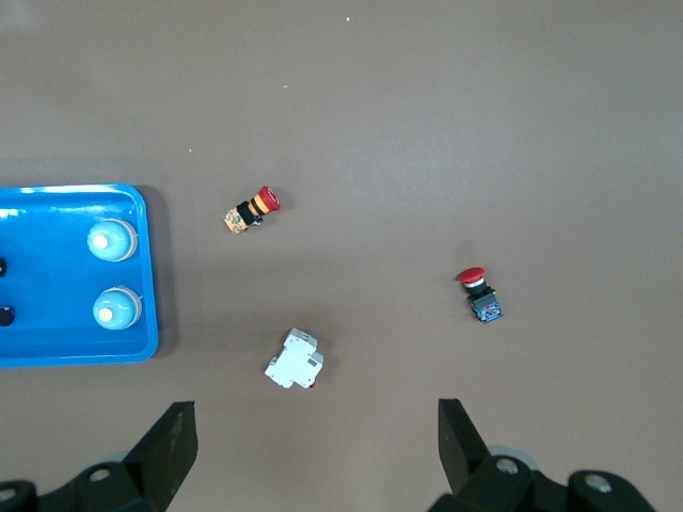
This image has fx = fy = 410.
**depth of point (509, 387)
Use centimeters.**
Estimated at 64.6 cm.

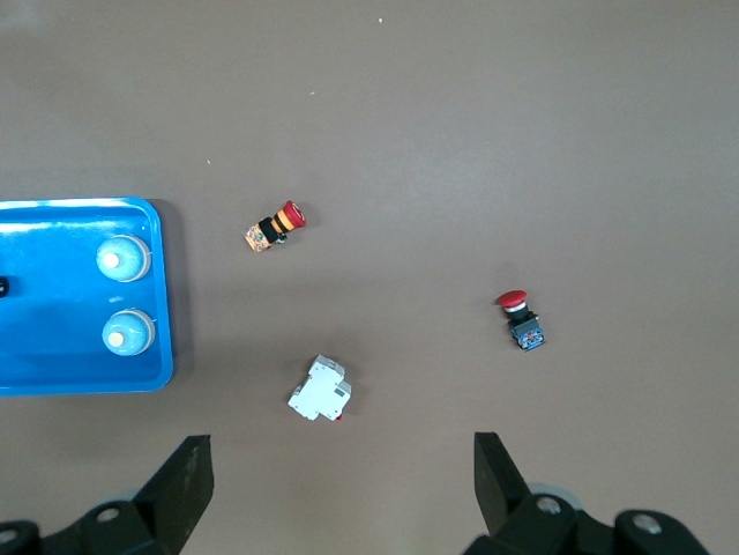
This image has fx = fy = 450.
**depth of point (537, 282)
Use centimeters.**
Estimated at 62.1 cm.

